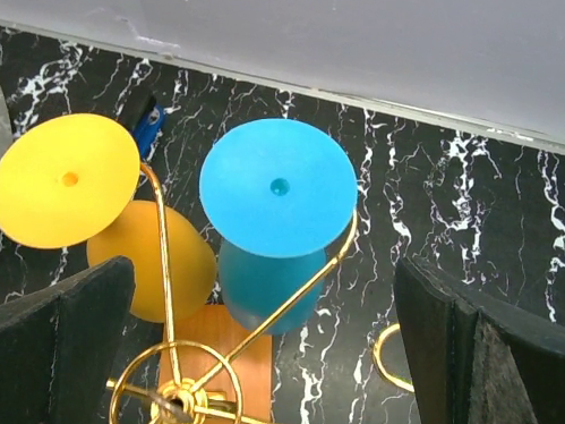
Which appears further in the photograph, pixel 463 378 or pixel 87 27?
pixel 87 27

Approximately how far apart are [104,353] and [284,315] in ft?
0.630

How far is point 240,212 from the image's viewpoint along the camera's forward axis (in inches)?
8.07

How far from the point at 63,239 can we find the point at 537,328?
0.631 feet

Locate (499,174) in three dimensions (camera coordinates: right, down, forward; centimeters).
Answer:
(30.6, -5.3, 62.0)

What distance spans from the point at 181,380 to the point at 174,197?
399 mm

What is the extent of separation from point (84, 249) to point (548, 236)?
1.960 feet

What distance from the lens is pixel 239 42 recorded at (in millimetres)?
629

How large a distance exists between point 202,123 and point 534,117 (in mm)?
478

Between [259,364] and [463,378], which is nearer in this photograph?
[463,378]

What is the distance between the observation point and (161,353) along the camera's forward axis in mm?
498

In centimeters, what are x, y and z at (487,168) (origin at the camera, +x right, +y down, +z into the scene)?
(28.9, -6.1, 62.1)

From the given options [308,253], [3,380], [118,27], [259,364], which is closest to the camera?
[3,380]

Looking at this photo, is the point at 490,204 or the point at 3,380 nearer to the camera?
the point at 3,380

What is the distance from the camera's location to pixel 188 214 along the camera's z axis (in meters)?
0.566

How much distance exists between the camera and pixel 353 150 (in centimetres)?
61.9

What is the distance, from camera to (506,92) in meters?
0.609

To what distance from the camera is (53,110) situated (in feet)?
2.005

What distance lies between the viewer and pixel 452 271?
0.560 meters

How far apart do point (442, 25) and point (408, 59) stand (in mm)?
66

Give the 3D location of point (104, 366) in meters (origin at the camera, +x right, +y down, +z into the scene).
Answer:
(-0.049, 0.043, 0.124)

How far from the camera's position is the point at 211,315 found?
498 millimetres

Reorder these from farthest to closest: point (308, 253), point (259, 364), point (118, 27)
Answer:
point (118, 27)
point (259, 364)
point (308, 253)
